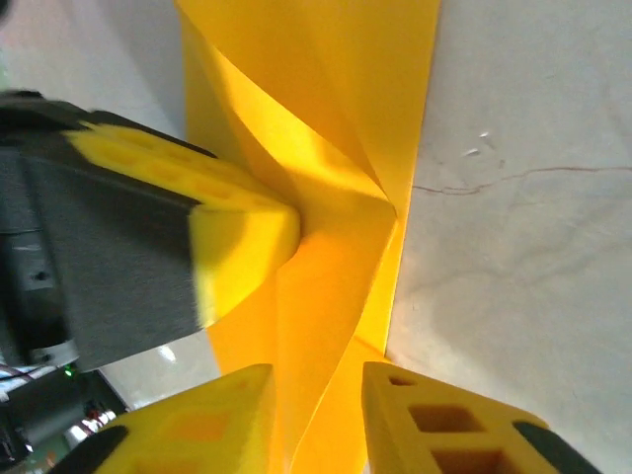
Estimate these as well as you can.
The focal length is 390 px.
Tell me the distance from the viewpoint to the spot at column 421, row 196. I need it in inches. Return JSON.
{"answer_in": 3.6}
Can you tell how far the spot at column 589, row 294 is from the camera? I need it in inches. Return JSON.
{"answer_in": 2.9}
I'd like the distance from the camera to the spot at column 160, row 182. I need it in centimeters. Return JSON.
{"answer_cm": 9.1}
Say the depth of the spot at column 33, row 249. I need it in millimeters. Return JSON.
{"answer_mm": 89}
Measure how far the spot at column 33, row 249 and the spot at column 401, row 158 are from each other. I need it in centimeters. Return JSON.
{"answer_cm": 8.8}
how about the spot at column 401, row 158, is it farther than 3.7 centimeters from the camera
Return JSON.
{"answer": true}
